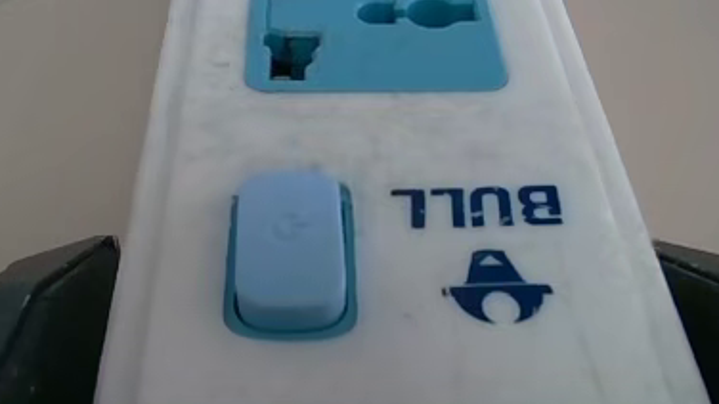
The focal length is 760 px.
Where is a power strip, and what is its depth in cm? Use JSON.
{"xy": [396, 326], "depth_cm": 6.6}
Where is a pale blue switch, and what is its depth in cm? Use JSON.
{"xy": [289, 269], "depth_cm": 6.7}
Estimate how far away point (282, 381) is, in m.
0.06
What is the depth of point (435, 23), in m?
0.10
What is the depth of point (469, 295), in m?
0.07
